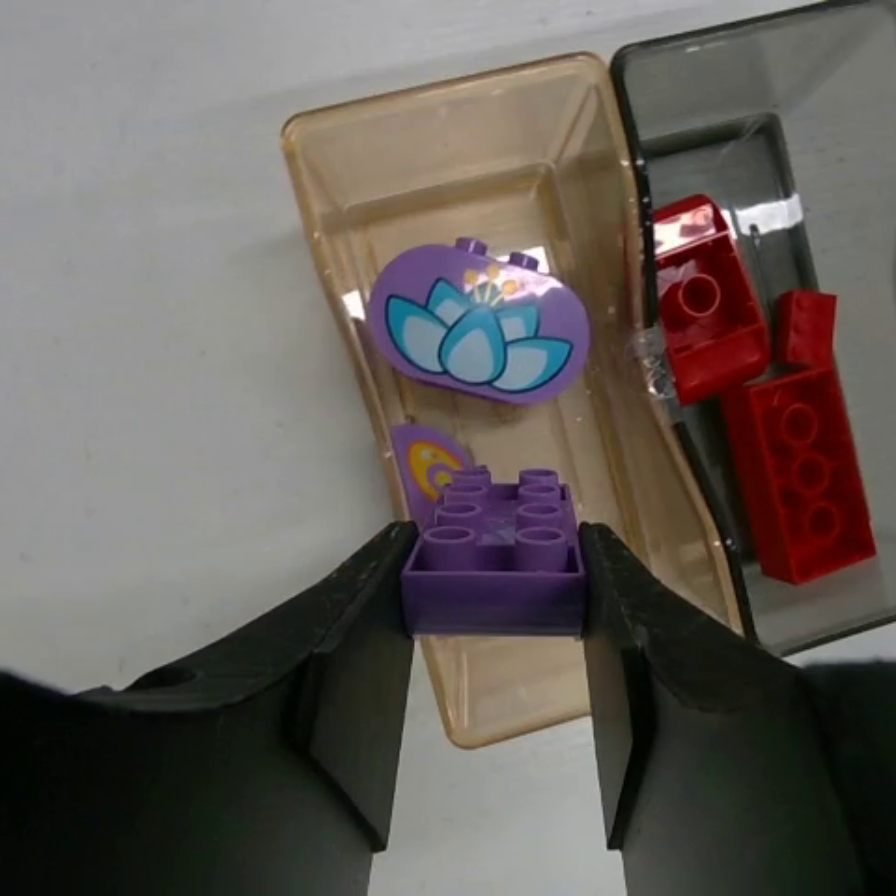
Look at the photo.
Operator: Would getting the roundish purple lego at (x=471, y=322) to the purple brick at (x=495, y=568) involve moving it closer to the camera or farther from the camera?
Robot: Closer.
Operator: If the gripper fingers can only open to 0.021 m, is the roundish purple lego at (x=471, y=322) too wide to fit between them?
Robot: Yes.
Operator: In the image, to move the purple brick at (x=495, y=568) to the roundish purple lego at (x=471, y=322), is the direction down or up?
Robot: Up.
